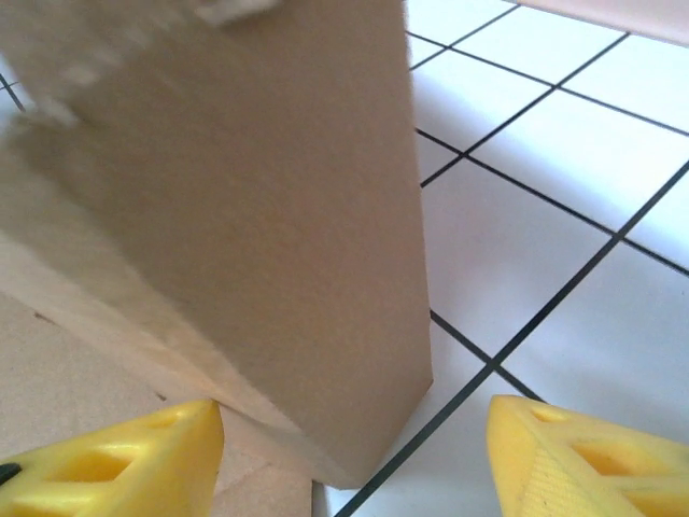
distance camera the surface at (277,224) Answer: 2.4 inches
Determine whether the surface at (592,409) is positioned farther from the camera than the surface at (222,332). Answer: yes
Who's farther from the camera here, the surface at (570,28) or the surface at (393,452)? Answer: the surface at (570,28)
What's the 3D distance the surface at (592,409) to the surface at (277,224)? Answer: 6.4 inches
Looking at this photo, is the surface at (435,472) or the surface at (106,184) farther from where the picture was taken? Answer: the surface at (435,472)
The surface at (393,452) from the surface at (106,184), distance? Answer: 6.0 inches
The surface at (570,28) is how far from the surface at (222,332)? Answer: 16.0 inches
